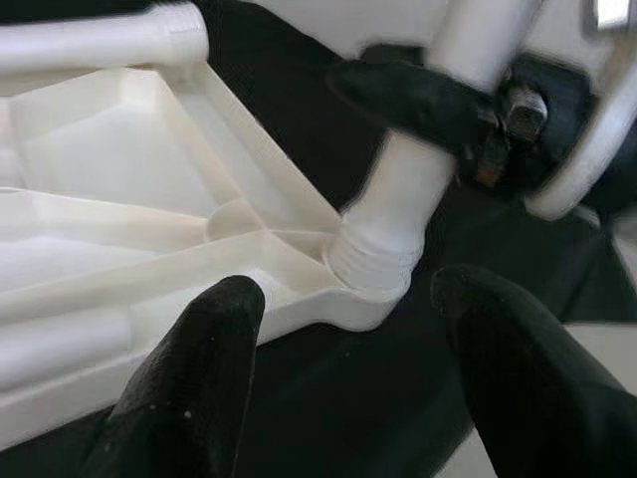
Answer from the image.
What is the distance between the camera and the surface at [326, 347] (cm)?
25.4 centimeters

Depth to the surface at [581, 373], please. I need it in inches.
2.4 inches

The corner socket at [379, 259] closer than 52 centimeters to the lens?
Yes

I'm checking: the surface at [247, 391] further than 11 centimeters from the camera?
No

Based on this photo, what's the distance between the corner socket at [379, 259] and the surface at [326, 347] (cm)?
6.5 centimeters

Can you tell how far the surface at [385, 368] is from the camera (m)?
0.252 meters

